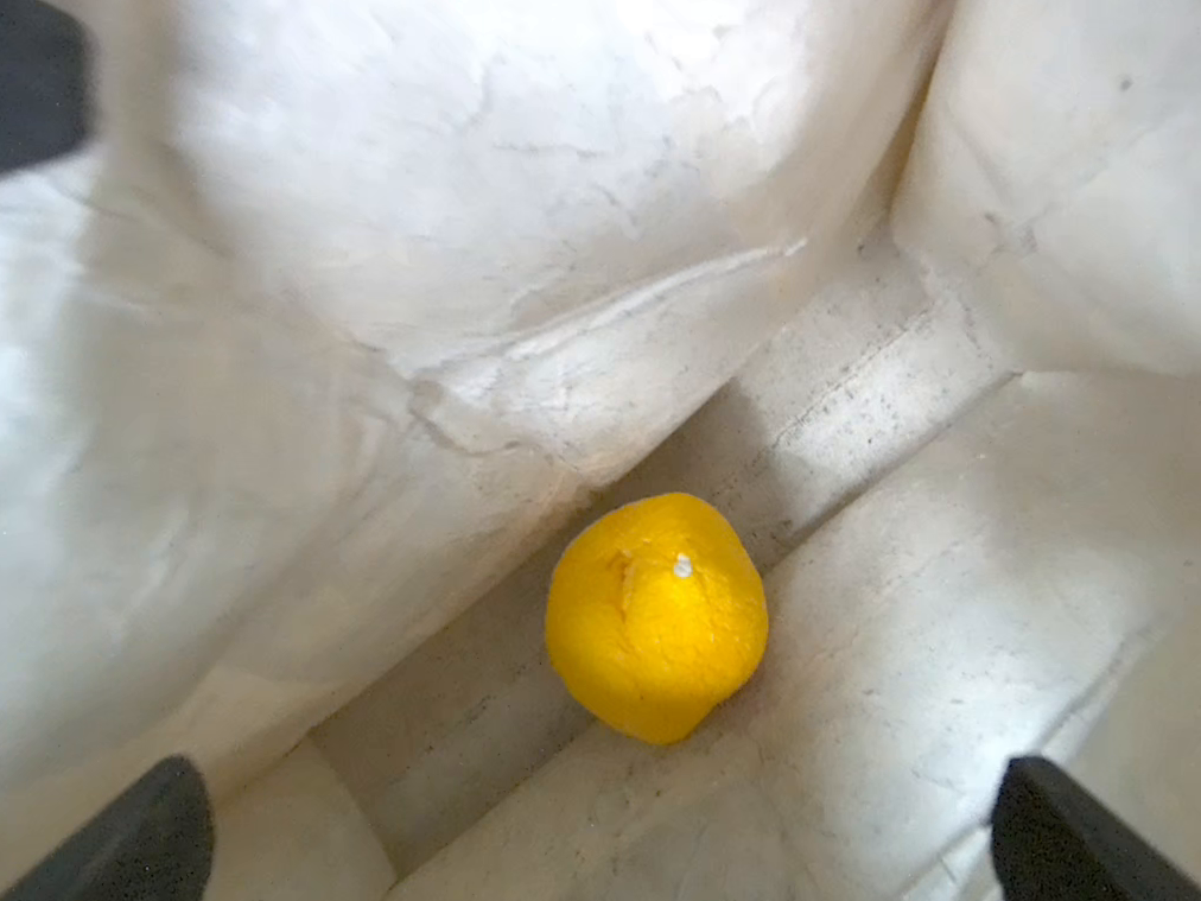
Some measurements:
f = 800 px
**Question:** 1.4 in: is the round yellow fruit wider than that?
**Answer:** yes

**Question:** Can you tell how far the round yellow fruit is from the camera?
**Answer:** 8.7 in

